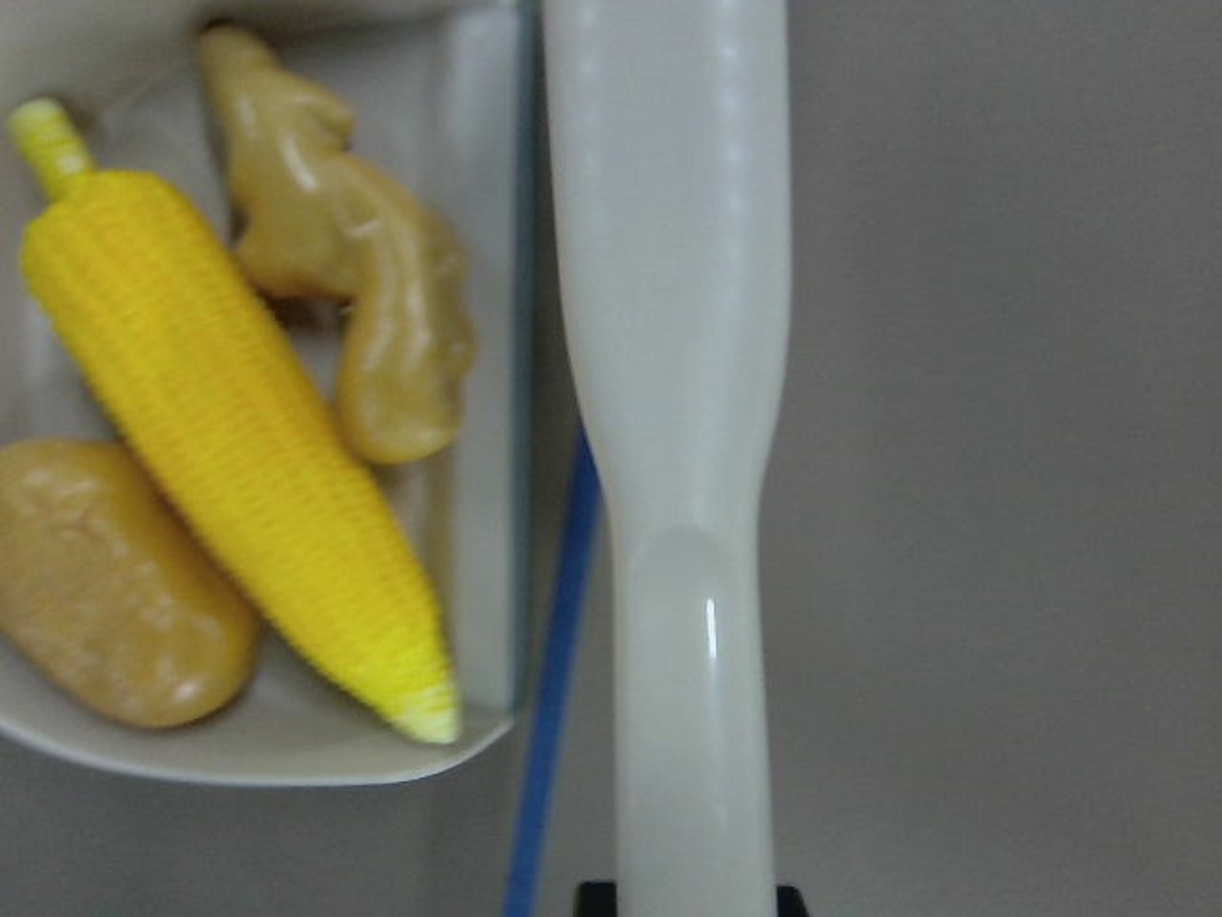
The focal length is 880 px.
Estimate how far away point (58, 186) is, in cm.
24.6
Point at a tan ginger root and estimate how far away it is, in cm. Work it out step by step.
Position in the image: (337, 230)
Edges: (253, 282), (405, 190)
Size in the image = sqrt((405 - 253)^2 + (282 - 190)^2) = 178 px
Physical size: about 5.2 cm
Distance from the camera = focal length * physical size / size in the image = 880 * 5.2 / 178 = 25.7 cm
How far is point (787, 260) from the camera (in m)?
0.147
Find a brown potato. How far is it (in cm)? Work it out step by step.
Position in the image: (117, 602)
Edges: (22, 649), (182, 522)
Size in the image = sqrt((182 - 22)^2 + (649 - 522)^2) = 204 px
Physical size: about 5.6 cm
Distance from the camera = focal length * physical size / size in the image = 880 * 5.6 / 204 = 24.2 cm
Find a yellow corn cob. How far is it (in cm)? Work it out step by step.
Position in the image: (188, 362)
Edges: (16, 111), (448, 741)
Size in the image = sqrt((448 - 16)^2 + (741 - 111)^2) = 764 px
Physical size: about 21.8 cm
Distance from the camera = focal length * physical size / size in the image = 880 * 21.8 / 764 = 25.1 cm
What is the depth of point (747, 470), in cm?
14.1
